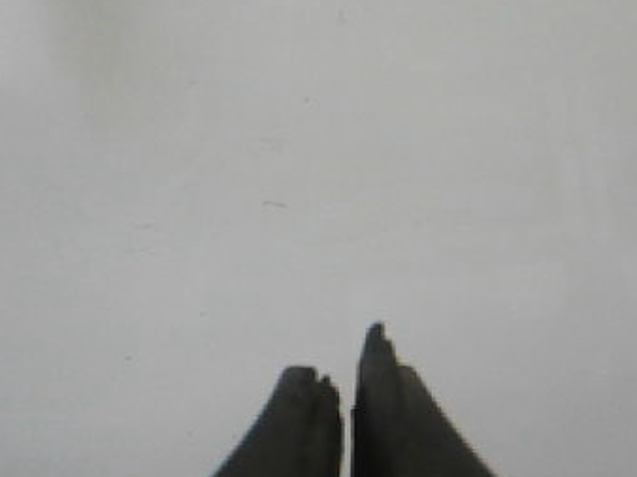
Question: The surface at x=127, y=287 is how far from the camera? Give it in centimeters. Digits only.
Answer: 34.8

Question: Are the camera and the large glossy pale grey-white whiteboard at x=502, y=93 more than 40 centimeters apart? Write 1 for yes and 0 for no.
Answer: 0

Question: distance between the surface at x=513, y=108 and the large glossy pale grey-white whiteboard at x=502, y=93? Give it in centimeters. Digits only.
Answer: 0.7

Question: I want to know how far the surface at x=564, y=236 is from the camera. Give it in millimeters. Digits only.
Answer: 352

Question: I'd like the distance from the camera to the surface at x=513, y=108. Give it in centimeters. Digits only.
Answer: 32.8

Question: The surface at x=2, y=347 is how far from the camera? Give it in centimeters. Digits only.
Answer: 35.5

